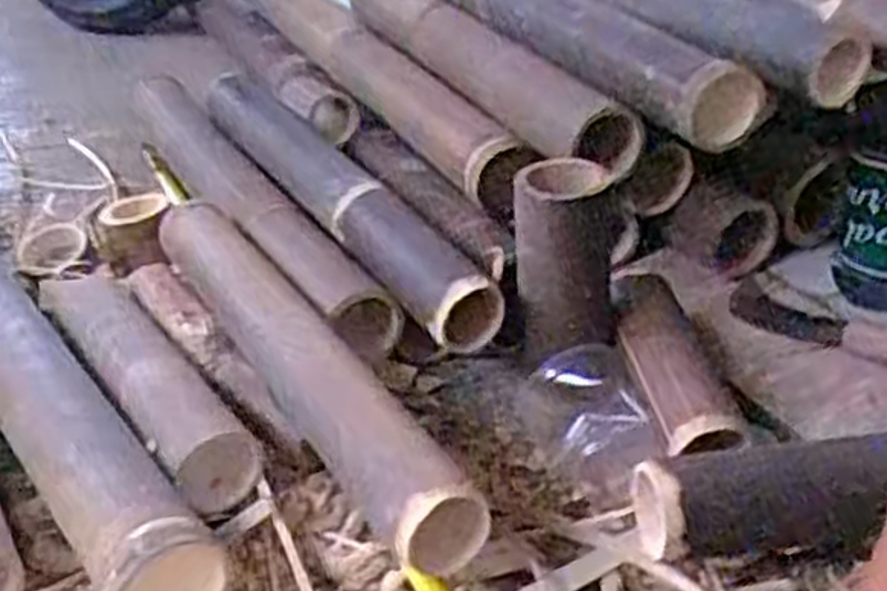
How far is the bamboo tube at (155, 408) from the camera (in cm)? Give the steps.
Endpoints: (66, 279), (236, 508)
True size ≈ 23.5 cm
Size in pixels = √((236 − 66)² + (508 − 279)²) = 285 px
Focal length ≈ 1030 px
Depth = focal length × true size / size in pixels = 1030 × 23.5 / 285 = 84.9 cm
